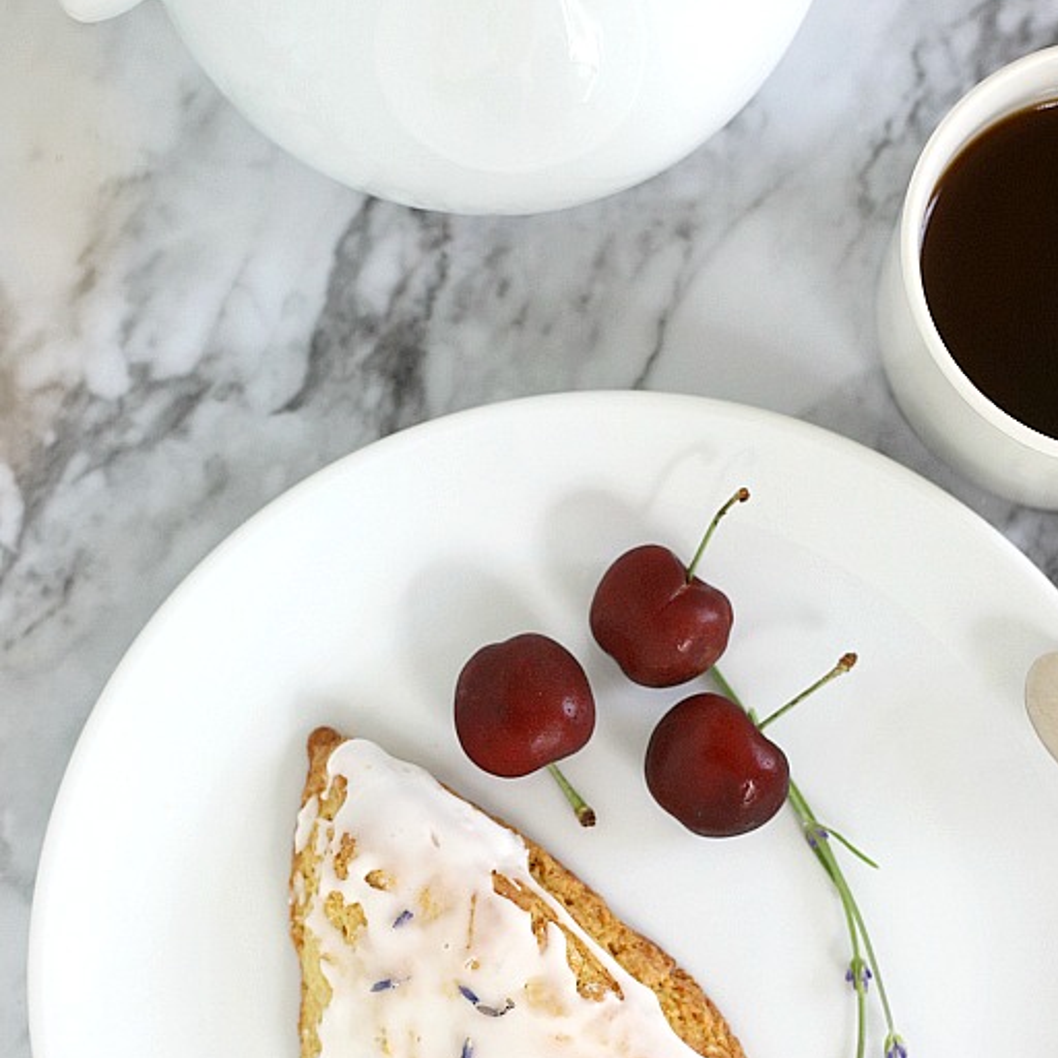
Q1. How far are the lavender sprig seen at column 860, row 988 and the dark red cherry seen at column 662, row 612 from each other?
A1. 7.9 centimeters

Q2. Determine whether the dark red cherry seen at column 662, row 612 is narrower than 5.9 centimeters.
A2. yes

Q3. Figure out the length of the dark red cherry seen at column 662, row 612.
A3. 4.0 centimeters

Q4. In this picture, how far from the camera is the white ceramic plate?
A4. 47.4 centimeters

